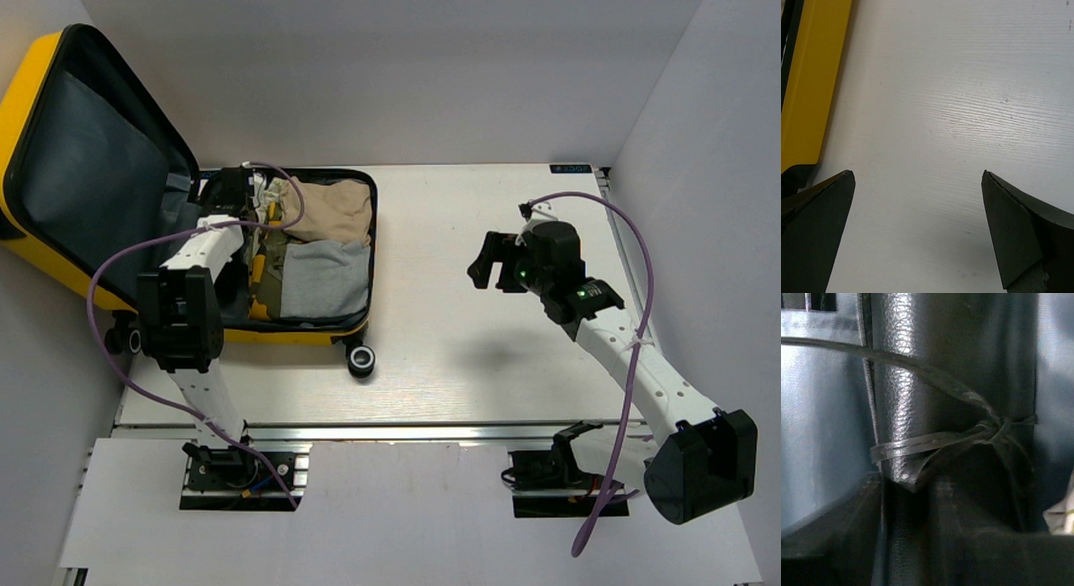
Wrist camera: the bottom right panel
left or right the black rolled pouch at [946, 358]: right
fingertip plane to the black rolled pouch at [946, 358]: 2.1 centimeters
